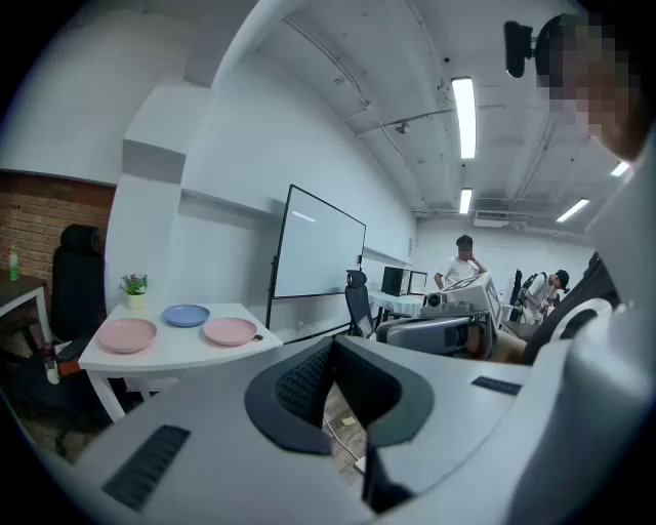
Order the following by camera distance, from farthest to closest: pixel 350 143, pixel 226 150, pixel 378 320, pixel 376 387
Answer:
pixel 378 320 > pixel 350 143 > pixel 226 150 > pixel 376 387

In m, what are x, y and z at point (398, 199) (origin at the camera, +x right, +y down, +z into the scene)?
(1.557, -1.409, 3.255)

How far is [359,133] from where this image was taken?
6.168 feet

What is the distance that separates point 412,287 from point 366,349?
120.20 inches

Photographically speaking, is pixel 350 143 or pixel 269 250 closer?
pixel 269 250

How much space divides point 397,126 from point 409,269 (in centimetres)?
387.7

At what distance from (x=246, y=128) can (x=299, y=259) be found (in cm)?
116.9

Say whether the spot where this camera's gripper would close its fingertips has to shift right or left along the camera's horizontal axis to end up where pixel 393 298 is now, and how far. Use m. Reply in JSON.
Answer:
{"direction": "right", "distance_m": 0.951}

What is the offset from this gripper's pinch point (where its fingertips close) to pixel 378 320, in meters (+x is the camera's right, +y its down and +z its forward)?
(0.888, 1.056, 2.583)

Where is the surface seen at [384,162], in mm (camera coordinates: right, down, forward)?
(1000, -1805, 2479)

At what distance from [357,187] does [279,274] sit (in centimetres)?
164.7

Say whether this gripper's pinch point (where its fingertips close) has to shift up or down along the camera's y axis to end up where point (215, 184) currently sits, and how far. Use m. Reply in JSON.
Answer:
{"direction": "up", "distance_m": 0.574}

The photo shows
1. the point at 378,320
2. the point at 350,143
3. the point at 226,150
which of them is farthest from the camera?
the point at 378,320

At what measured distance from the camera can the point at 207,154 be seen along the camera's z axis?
0.758 metres

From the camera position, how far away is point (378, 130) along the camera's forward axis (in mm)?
1696

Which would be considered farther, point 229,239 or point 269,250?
point 269,250

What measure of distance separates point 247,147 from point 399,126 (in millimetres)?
1770

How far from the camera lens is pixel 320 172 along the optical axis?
1.527 meters

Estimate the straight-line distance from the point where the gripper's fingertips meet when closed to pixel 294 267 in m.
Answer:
1.163

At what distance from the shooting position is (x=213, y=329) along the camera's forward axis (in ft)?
1.916

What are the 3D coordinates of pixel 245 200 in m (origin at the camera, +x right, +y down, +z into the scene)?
(-0.626, -0.445, 1.018)

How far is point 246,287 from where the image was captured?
4.033 ft

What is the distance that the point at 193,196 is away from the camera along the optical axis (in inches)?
33.28

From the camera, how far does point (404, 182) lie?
2.943 m

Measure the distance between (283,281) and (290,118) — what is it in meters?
1.546

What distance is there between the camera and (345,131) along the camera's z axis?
1.764 metres

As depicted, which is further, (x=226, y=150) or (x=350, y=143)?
(x=350, y=143)
